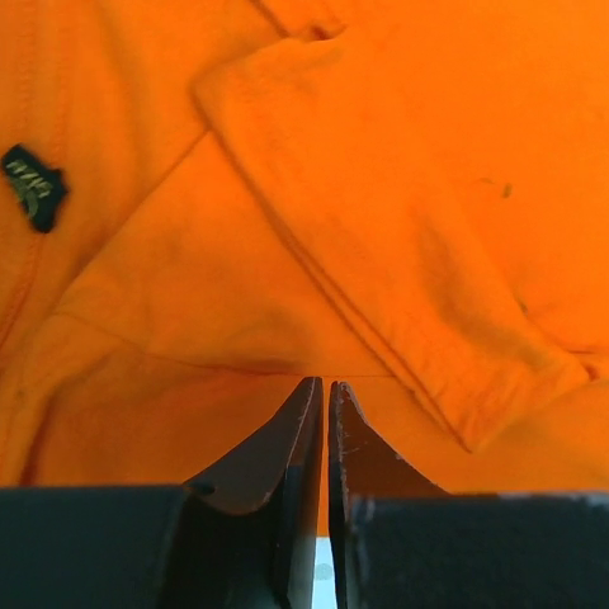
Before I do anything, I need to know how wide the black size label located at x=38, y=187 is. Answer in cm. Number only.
1.2
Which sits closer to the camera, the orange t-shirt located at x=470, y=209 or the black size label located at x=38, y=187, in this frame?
black size label
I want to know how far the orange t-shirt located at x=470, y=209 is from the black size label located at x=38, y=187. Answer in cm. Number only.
14.0
